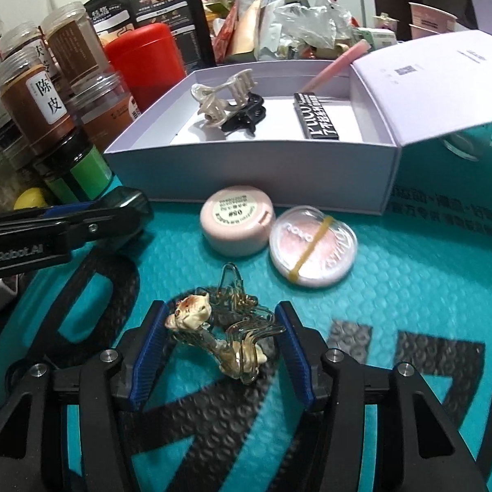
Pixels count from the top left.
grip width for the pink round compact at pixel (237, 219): 1.8 inches
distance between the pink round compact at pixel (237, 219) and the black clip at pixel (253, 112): 6.4 inches
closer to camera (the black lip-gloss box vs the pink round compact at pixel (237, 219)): the pink round compact
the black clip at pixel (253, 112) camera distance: 9.9 inches
